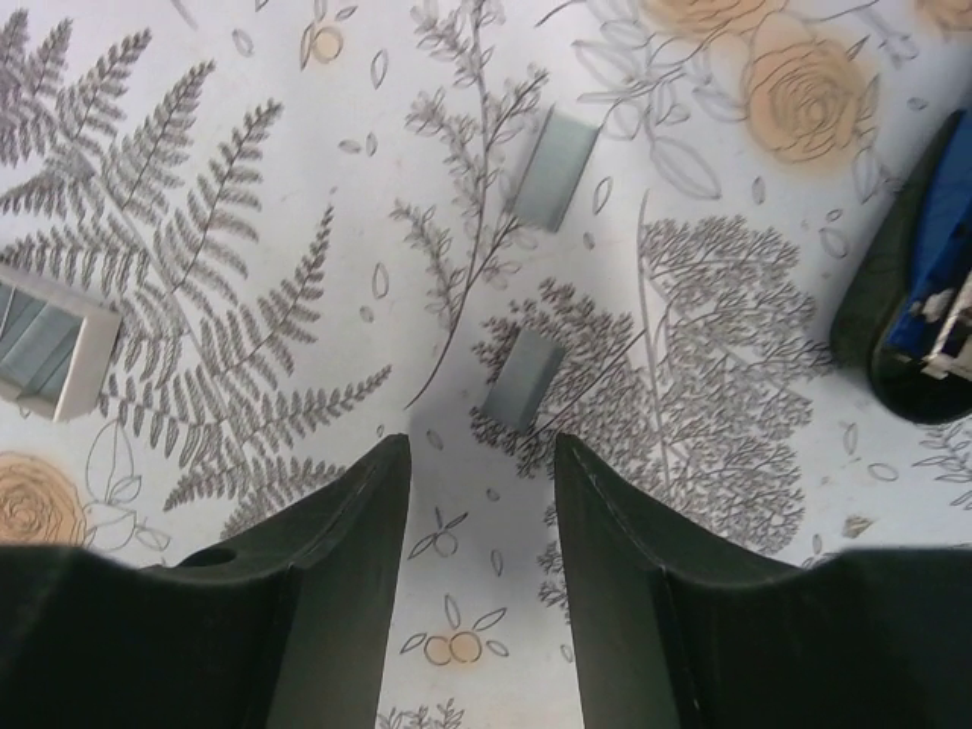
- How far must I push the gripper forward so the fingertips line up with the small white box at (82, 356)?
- approx. 2.1 cm
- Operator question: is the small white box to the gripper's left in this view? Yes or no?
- yes
